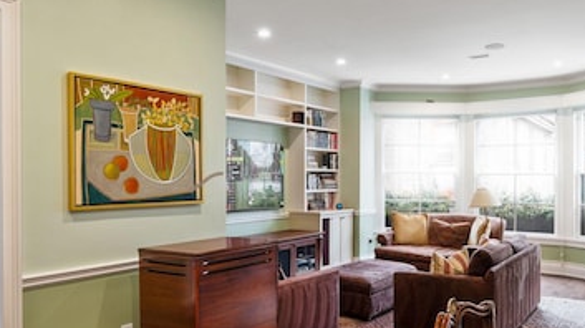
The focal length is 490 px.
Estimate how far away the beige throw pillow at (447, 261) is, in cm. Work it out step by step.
Endpoints: (430, 261), (469, 261)
True size ≈ 32.6 cm
Apparent size = 469 − 430 = 39 px
Depth = focal length × true size / apparent size = 490 × 32.6 / 39 = 409.6 cm
